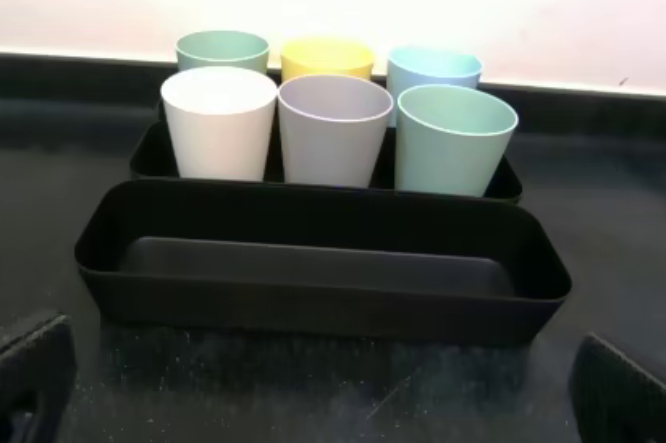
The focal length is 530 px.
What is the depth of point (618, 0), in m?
0.436
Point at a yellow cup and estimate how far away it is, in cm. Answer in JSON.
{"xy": [312, 54], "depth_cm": 42.4}
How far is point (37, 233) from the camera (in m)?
0.346
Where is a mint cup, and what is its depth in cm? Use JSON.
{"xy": [442, 136], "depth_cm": 31.1}
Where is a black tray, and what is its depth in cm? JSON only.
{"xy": [324, 295], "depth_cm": 26.5}
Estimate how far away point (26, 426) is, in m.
0.084
